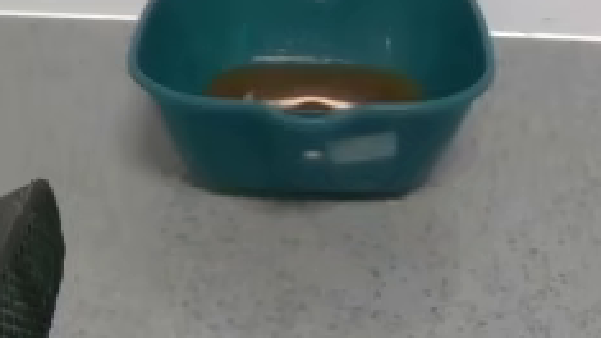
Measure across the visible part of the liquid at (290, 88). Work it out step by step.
True size ≈ 14.9 cm
Endpoints: (208, 88), (418, 88)
Size in pixels = 418 − 208 = 210 px
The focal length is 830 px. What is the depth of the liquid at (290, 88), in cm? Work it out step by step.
Depth = focal length × true size ÷ size in pixels = 830 × 14.9 ÷ 210 = 58.9 cm
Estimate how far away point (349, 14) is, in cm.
60.2
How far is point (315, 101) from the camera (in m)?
0.579
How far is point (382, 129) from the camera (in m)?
0.434
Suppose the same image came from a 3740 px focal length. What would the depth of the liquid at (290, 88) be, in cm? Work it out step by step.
Depth = focal length × true size ÷ size in pixels = 3740 × 14.9 ÷ 210 = 265.4 cm
